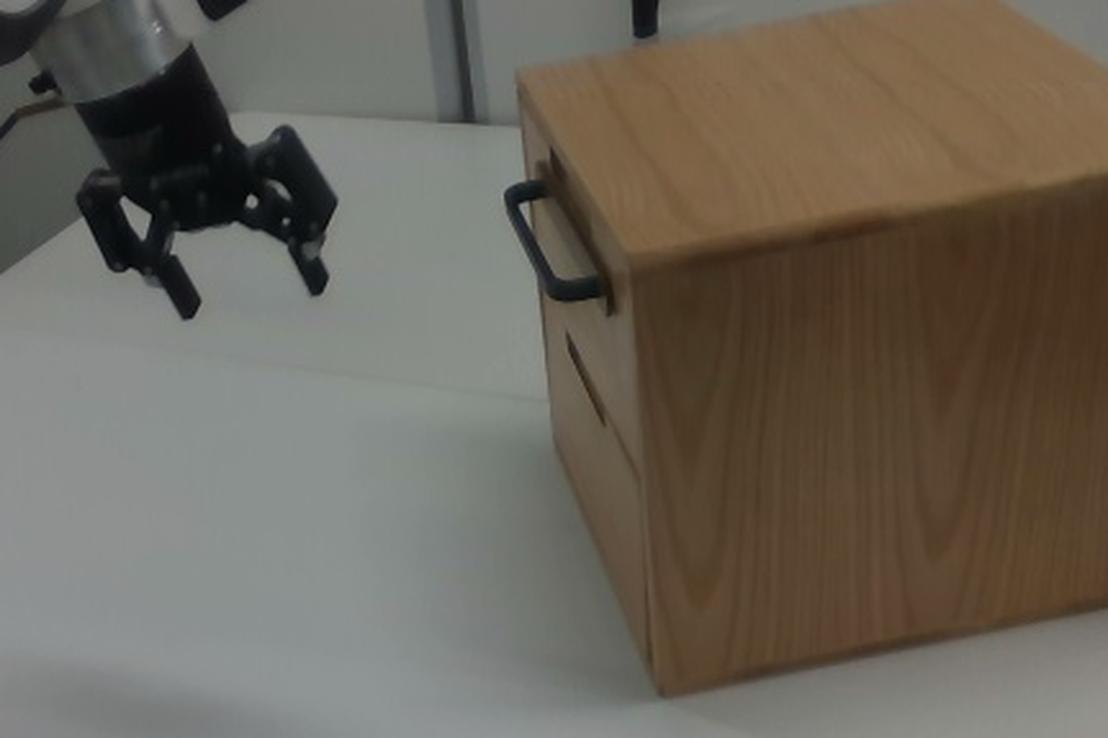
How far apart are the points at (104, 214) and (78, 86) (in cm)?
11.2
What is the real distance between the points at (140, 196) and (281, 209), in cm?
8.3
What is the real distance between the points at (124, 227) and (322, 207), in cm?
13.6
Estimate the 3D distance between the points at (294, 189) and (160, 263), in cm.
11.2
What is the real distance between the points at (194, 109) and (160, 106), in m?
0.020
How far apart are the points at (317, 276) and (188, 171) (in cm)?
9.8
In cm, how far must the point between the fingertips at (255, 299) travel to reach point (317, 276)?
5.3
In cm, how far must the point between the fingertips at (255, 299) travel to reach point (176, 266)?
5.4
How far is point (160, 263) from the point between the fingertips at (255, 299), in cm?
6.2
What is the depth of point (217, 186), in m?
0.896
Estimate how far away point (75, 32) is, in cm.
80.6
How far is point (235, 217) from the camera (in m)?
0.901
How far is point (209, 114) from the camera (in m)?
0.868
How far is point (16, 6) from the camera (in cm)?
72.9
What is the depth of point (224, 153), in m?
0.881
